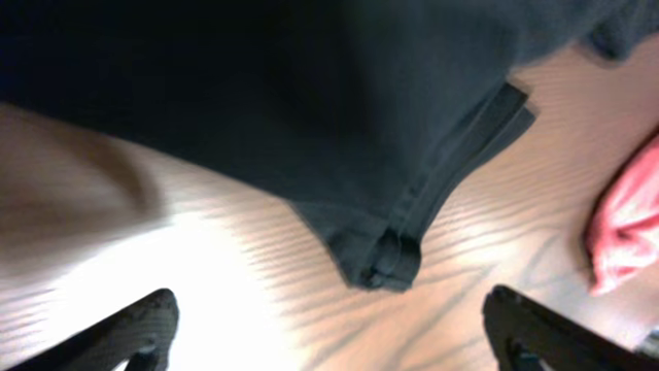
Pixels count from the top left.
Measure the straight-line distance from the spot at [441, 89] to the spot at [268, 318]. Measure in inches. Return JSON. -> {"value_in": 5.3}
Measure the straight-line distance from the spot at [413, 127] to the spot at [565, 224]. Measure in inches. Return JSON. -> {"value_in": 8.3}
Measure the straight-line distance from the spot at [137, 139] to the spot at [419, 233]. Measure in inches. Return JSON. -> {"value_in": 5.6}
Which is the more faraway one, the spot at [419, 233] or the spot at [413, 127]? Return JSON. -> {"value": "spot at [419, 233]"}
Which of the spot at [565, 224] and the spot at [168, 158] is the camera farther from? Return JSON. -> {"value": "spot at [565, 224]"}
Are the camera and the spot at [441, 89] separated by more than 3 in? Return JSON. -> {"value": true}
